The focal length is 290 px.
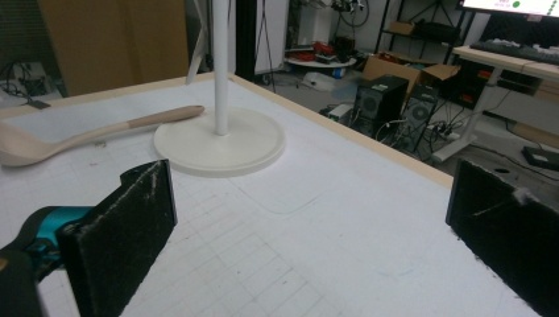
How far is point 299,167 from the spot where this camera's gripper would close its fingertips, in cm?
31.1

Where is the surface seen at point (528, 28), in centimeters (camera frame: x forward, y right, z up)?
(139.5, 121.3, 63.2)

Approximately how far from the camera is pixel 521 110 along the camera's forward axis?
1540 millimetres

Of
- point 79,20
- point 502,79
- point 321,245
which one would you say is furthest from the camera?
point 502,79

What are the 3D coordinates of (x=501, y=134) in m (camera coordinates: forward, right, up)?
(2.076, 1.618, 0.173)

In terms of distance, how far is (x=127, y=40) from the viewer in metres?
1.688

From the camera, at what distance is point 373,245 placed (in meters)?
0.310

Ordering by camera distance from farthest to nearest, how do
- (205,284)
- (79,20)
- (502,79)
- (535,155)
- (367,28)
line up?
(367,28), (535,155), (502,79), (79,20), (205,284)

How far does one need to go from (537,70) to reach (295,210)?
4.307 feet

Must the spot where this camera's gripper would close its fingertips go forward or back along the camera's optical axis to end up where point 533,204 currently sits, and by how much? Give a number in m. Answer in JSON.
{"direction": "back", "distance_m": 0.050}

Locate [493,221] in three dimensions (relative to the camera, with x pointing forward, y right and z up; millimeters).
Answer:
(71, 53, -16)

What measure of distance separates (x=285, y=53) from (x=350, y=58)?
70.4cm

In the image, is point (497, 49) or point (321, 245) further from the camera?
point (497, 49)

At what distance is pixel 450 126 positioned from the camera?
194.6 cm

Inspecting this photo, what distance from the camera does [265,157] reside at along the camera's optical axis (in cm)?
41.6

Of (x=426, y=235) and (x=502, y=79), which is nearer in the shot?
(x=426, y=235)

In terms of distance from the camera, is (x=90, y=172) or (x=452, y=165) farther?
(x=452, y=165)

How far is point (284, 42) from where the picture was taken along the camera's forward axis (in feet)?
8.535

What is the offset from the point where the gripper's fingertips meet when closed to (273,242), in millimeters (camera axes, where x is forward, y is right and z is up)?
(190, -16, -82)

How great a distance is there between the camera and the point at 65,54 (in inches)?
60.73

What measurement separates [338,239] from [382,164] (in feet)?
0.598

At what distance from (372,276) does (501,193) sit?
0.236m

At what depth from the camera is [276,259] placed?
0.285m

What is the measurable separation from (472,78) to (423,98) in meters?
1.158

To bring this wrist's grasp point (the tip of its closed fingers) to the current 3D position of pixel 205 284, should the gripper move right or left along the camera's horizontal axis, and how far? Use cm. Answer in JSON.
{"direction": "left", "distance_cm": 7.6}

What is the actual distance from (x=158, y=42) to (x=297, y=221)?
1855 mm

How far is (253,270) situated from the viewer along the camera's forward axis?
273mm
